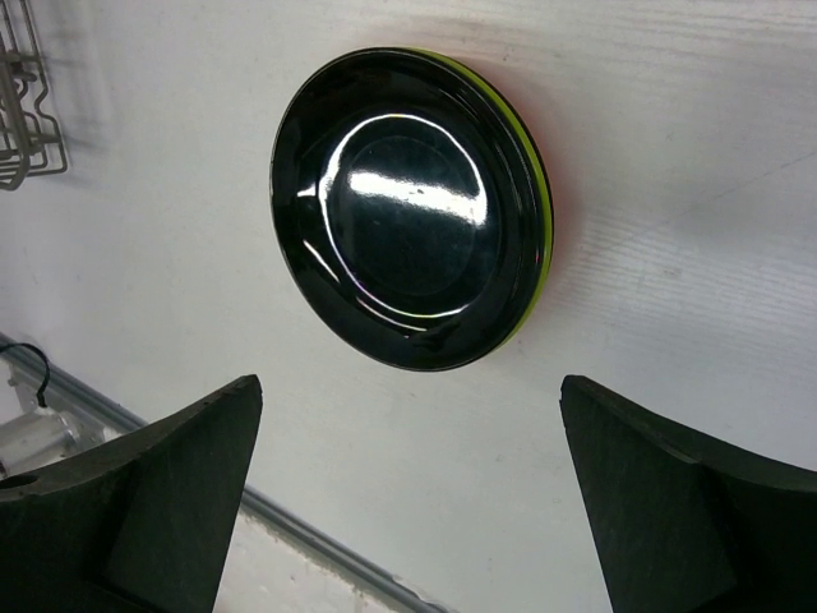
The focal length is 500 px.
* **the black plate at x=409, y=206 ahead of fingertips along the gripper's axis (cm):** 11.1
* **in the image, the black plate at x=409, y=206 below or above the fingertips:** above
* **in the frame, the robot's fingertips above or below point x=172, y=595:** above
